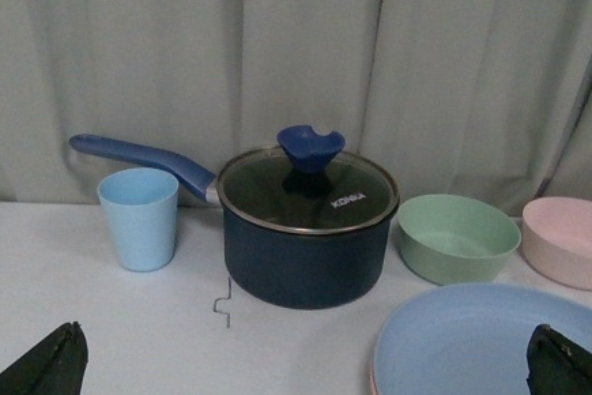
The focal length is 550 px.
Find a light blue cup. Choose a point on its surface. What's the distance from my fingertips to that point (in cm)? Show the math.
Where the fingertips would meet: at (293, 328), depth: about 10.2 cm
Light blue cup: at (144, 229), depth: about 51.0 cm
Forward = object depth - fingertip depth = 51.0 - 10.2 = 40.8 cm
Right of the fingertips: about -10.4 cm
Down from the fingertips: about -0.7 cm
Total distance = sqrt(forward^2 + right^2 + down^2) = sqrt(40.8^2 + (-10.4)^2 + (-0.7)^2) = 42.1 cm
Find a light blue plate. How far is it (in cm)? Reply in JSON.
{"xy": [451, 356], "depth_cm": 43.7}
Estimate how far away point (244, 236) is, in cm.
48.2
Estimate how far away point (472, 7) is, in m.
0.490
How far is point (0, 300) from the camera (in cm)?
50.7
